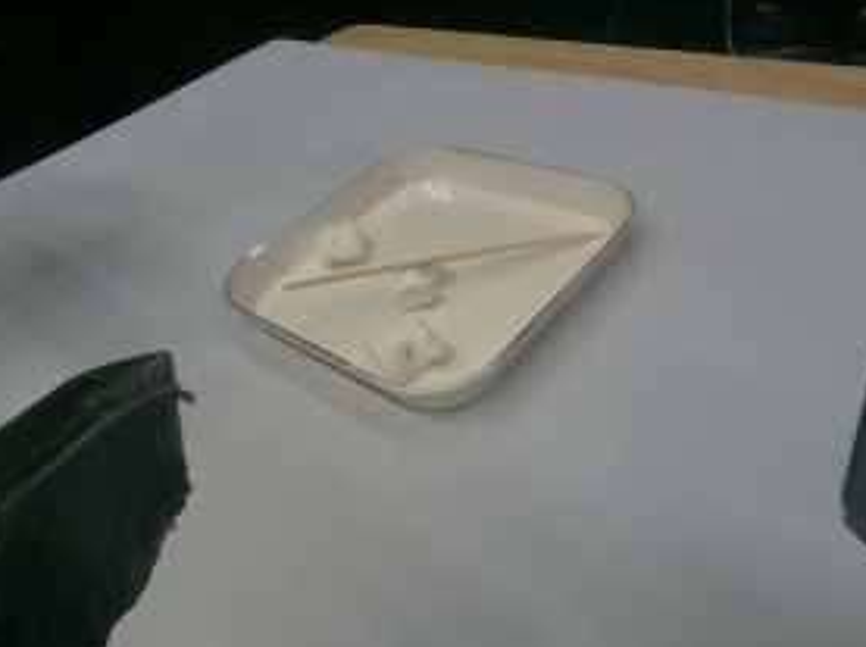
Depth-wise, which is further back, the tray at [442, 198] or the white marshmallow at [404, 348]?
the tray

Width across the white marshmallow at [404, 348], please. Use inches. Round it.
1 in

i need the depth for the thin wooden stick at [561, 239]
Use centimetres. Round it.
31 cm

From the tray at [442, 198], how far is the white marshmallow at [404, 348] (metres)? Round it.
0.13 m

